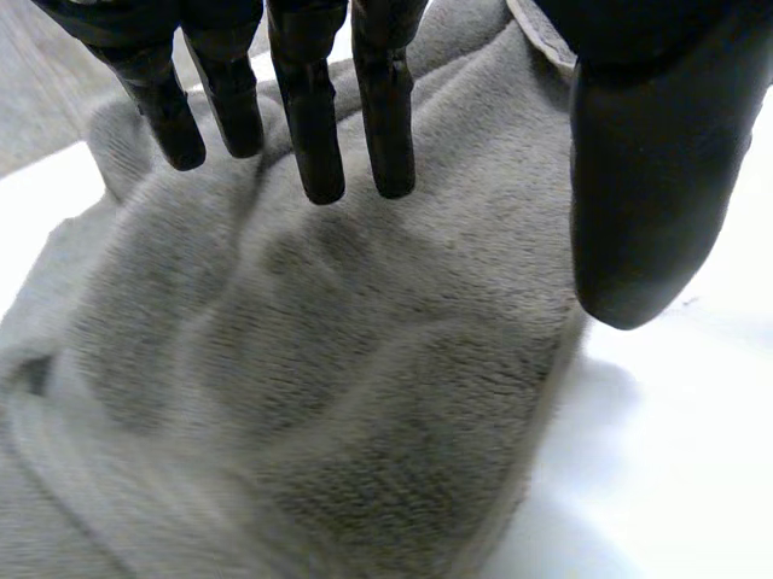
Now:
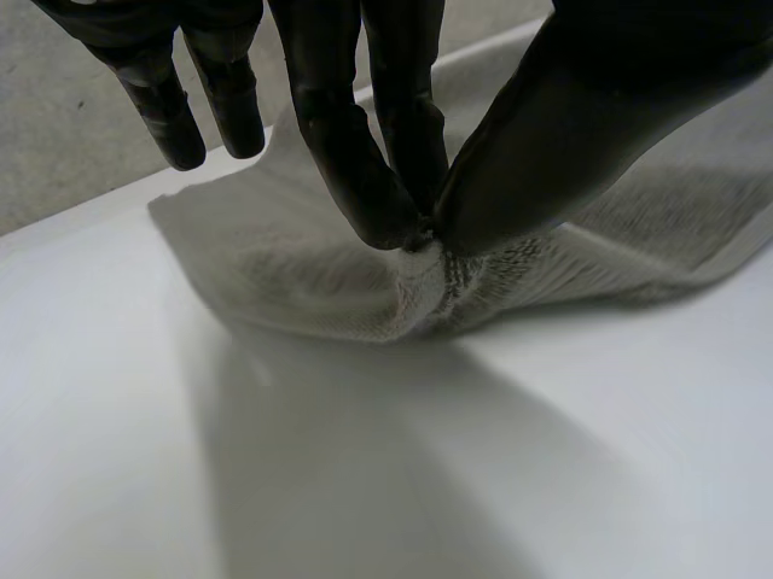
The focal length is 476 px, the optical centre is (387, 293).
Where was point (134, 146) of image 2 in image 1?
out of view
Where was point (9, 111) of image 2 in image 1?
out of view
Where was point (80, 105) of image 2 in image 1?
out of view
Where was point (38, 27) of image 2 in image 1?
out of view
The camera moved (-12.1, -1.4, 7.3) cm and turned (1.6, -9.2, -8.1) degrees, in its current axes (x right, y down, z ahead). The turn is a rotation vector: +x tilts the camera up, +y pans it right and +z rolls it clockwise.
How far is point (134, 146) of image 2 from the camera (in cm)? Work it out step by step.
Match in image 1: out of view, so can't triangulate
Estimated depth ≈ 58.8 cm
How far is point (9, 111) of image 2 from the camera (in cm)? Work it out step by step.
Match in image 1: out of view, so can't triangulate
Estimated depth ≈ 51.8 cm
